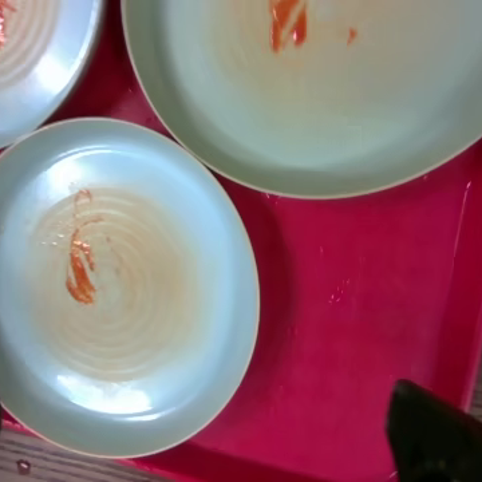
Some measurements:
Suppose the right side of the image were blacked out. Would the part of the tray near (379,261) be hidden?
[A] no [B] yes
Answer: B
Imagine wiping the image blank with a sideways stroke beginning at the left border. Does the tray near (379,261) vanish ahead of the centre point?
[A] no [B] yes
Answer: A
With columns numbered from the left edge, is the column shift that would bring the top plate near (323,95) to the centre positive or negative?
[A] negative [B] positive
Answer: A
